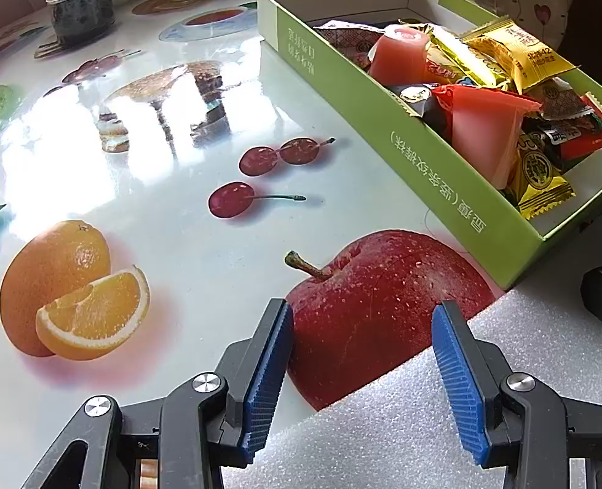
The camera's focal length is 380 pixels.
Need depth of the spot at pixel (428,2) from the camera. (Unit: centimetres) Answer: 25.9
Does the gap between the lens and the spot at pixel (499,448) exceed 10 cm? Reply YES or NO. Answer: NO
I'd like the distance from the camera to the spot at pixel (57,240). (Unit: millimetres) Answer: 152
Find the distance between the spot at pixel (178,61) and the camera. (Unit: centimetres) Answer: 23.7
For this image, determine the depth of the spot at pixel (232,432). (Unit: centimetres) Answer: 7.1
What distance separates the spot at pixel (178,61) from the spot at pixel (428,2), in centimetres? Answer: 21.0
